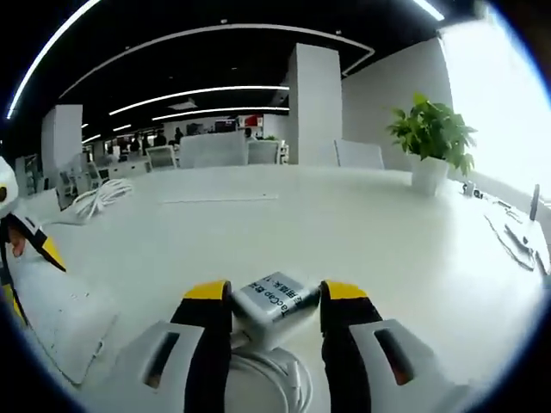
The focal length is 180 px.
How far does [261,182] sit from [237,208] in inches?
8.51

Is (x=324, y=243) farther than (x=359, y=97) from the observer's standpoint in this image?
No

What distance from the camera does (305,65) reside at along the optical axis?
2135mm

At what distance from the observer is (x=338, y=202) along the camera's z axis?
367mm

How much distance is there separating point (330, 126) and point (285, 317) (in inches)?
111.62

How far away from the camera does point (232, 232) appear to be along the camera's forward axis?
0.796ft

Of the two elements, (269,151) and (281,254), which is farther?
(269,151)

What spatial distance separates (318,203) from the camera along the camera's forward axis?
0.361 meters

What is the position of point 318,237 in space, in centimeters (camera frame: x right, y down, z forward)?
(5.6, 4.2, 23.3)

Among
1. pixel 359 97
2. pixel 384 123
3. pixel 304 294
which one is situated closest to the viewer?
pixel 304 294

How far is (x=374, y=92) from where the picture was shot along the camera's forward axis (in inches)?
89.05

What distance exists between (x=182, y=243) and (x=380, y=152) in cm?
151.0

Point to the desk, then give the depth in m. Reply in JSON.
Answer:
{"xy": [344, 223], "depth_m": 0.273}

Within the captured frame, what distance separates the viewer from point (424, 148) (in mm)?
396

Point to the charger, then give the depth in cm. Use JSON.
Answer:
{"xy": [276, 302], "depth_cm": 9.0}

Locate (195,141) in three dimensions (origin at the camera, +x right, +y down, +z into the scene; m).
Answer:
(-0.546, -0.437, 1.106)

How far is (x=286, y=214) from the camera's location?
30.7 centimetres

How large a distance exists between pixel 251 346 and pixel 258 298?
37 mm

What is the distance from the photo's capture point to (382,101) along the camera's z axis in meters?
2.146
